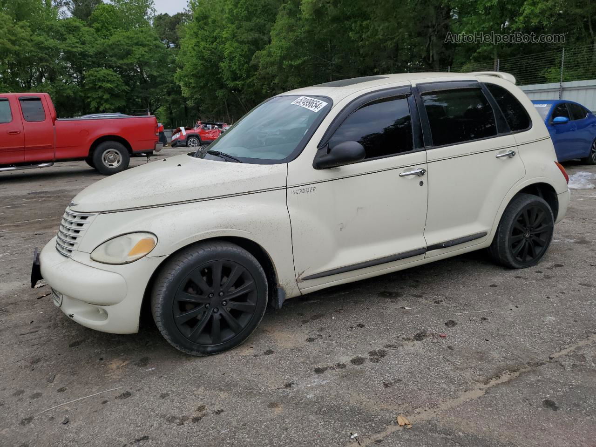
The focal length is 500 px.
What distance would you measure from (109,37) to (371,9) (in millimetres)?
28993

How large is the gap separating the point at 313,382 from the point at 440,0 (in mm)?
25140

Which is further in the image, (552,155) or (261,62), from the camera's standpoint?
(261,62)

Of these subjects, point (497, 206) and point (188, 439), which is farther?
point (497, 206)

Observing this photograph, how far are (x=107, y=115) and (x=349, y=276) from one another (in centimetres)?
1240

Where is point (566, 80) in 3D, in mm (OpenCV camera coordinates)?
(9233, -4916, 17031)

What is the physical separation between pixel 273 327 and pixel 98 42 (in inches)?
1663

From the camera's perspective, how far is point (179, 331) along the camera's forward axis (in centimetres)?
306

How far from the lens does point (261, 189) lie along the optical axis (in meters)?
3.31

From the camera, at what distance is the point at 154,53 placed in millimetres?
43094

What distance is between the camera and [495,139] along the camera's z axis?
424 cm

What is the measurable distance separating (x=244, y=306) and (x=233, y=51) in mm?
39217

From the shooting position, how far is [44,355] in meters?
3.31

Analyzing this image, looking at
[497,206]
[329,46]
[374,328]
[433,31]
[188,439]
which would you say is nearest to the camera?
[188,439]

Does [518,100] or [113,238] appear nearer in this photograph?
[113,238]

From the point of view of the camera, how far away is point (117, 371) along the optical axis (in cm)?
309

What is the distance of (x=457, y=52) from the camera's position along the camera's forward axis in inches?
983

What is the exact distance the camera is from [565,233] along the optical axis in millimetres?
5762

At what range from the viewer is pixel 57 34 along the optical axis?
38906mm

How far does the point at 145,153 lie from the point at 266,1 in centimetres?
2981

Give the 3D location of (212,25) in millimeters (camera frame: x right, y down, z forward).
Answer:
(-7626, -17547, 44031)

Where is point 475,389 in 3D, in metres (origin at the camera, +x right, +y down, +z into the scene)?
(0.99, 0.92, 2.76)

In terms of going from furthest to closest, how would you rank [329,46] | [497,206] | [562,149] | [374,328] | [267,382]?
1. [329,46]
2. [562,149]
3. [497,206]
4. [374,328]
5. [267,382]
